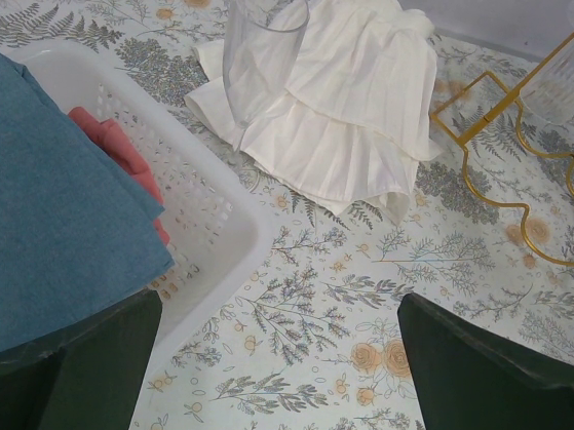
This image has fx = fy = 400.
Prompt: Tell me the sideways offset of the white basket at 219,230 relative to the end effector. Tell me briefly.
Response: About 2.1 in to the left.

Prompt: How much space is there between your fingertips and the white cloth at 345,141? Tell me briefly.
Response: Something like 13.9 in.

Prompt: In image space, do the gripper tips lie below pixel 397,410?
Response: No.

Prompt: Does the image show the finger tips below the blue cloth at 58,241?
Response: Yes.

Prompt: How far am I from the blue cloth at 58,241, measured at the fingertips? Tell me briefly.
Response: Close to 8.6 in.

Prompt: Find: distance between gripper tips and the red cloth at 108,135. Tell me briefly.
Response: I estimate 10.8 in.

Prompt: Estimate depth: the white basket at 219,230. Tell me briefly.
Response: Approximately 13.9 in.

